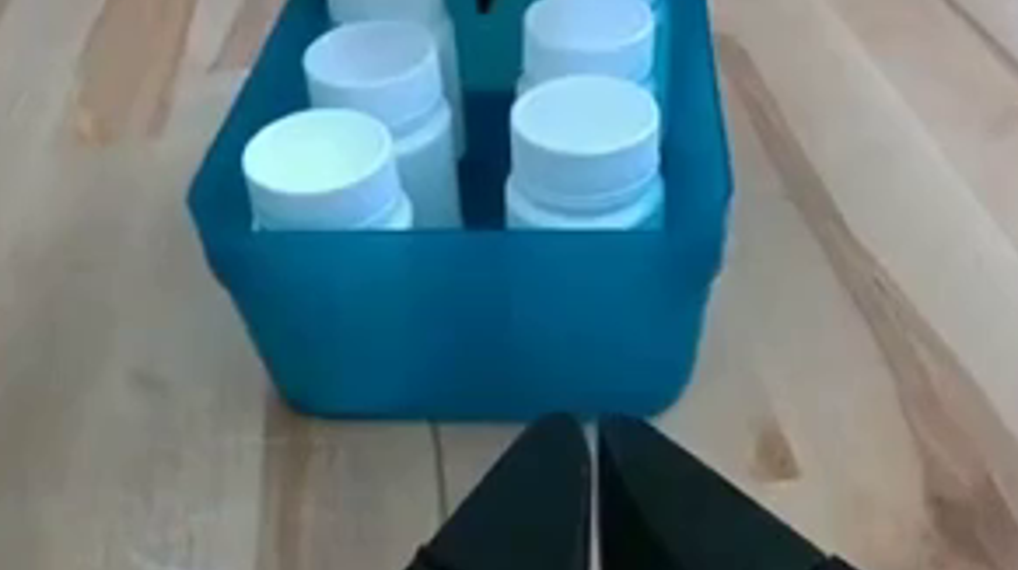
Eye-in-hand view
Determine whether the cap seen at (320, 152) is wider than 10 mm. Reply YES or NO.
YES
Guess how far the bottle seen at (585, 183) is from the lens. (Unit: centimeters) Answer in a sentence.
The camera is separated from the bottle seen at (585, 183) by 26.2 cm.
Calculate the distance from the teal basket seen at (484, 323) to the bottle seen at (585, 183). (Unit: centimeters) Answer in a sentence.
distance from the teal basket seen at (484, 323) to the bottle seen at (585, 183) is roughly 4.0 cm
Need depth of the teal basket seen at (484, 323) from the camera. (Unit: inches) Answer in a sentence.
Looking through the camera, the teal basket seen at (484, 323) is about 10.5 in away.
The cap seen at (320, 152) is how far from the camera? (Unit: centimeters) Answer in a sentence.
From the viewpoint of this photo, the cap seen at (320, 152) is 27.0 cm away.
